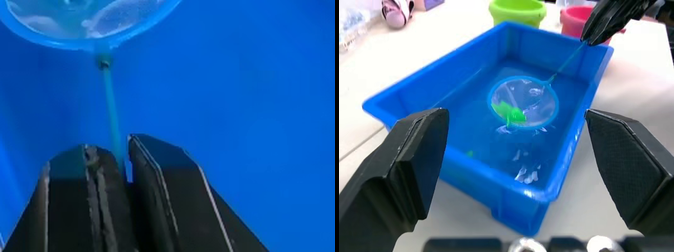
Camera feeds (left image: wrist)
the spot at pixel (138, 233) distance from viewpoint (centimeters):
7.0
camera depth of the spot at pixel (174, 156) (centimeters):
7.8
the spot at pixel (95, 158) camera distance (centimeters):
8.0
